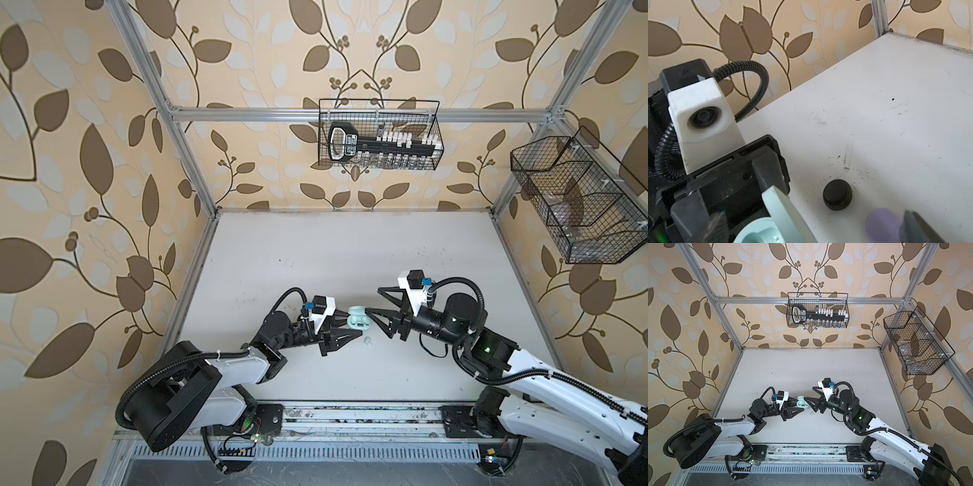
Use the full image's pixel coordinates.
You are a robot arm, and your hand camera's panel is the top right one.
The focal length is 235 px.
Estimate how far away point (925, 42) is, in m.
0.715
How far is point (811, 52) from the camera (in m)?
0.801
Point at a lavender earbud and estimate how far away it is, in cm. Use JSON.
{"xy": [883, 228], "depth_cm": 32.1}
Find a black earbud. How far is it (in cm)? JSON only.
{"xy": [837, 194], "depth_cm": 38.0}
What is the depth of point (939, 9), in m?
0.666
